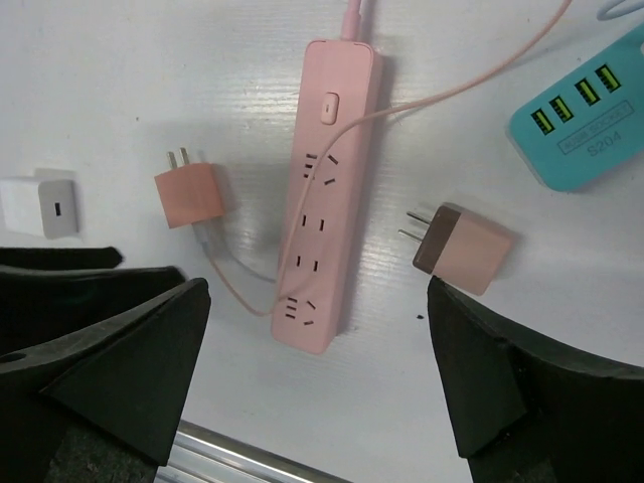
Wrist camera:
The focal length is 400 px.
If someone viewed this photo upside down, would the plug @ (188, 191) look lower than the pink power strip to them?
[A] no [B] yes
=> A
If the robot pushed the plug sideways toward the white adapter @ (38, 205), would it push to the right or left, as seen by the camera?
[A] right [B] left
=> B
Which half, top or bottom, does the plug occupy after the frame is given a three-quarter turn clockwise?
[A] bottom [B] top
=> A
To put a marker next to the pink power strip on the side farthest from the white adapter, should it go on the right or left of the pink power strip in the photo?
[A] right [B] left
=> A
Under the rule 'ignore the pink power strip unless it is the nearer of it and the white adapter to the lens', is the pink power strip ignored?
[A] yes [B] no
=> B
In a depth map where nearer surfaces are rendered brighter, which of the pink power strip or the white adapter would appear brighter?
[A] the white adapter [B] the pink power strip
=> B
